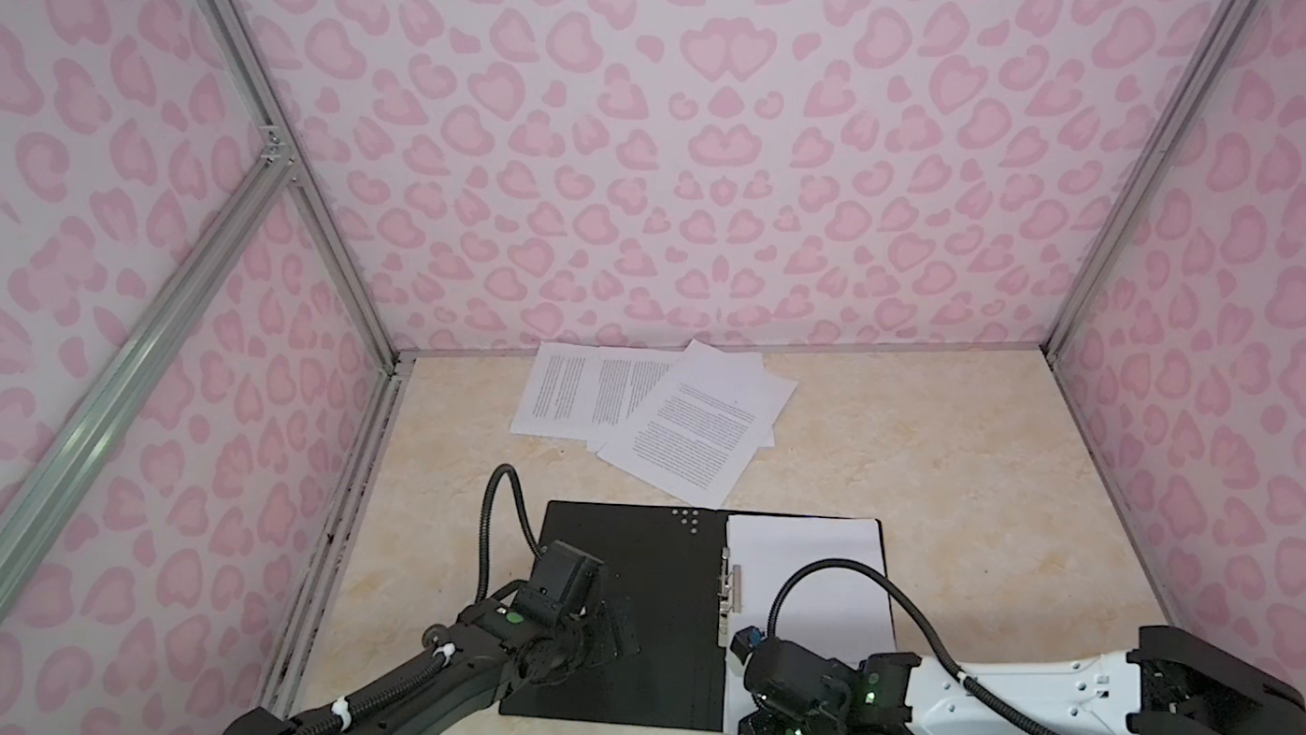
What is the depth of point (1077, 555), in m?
0.981
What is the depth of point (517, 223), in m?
1.077
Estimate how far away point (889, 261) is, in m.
1.135
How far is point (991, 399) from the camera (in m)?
1.178
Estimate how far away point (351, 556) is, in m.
0.996
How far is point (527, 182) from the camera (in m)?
1.024
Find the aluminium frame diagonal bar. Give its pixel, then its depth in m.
(272, 169), 0.906 m
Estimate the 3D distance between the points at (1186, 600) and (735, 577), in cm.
62.5
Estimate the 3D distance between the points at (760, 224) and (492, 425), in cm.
53.3
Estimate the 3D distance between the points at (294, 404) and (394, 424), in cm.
16.4
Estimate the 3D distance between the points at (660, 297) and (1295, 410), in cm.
85.5
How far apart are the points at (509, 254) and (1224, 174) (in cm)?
99.1
